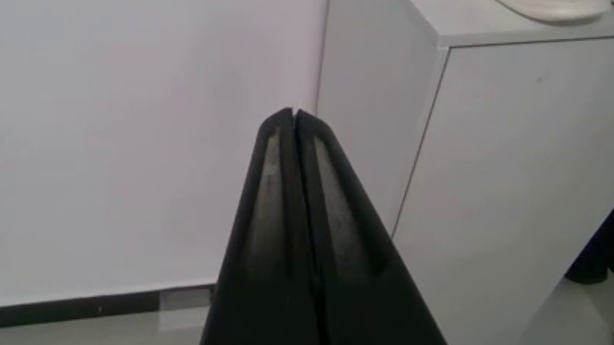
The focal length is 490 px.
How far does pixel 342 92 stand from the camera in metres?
0.659

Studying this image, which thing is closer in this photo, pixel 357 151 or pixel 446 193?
pixel 446 193

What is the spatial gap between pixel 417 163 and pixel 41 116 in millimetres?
566

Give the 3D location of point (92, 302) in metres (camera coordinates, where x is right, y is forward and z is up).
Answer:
(-0.476, 1.058, -0.288)

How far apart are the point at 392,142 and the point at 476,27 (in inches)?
5.96

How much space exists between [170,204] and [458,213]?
0.550 meters

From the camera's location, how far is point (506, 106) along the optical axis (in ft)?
1.448

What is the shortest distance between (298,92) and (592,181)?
0.414m

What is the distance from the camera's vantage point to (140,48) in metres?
0.669

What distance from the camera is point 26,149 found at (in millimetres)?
744

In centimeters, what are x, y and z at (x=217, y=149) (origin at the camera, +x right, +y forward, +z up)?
(-15.5, 83.4, 3.9)

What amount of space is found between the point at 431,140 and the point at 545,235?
0.271 meters

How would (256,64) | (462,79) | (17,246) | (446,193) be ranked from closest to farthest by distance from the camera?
(462,79) < (446,193) < (256,64) < (17,246)

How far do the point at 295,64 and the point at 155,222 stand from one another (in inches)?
16.66

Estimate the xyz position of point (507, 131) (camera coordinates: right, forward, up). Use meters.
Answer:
(0.181, 0.466, 0.038)

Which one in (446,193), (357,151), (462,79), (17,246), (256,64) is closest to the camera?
(462,79)

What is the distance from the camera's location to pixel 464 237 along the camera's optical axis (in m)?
0.585

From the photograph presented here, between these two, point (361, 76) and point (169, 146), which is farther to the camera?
point (169, 146)

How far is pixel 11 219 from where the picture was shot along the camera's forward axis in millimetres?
843

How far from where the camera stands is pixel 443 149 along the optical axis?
0.461 meters

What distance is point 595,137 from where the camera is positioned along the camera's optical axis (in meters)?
0.507

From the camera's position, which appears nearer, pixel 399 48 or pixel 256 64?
pixel 399 48

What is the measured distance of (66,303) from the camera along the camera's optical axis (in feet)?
3.426
